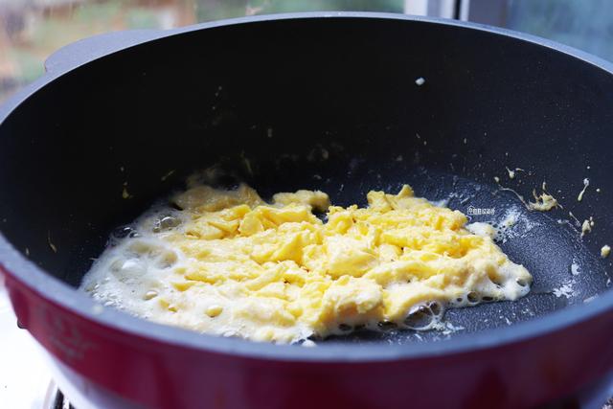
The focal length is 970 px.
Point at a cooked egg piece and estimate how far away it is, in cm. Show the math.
Position in the image: (300, 265)
Edge pixels: (85, 277), (518, 265)
Size in the image = √((518 - 85)² + (277 - 265)²) = 433 px
Actual size ≈ 17.0 cm
Distance from the camera = focal length × actual size / size in the image = 970 × 17.0 / 433 = 38.1 cm
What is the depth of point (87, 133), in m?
0.393
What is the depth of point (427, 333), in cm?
36.4
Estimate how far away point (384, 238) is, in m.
0.398
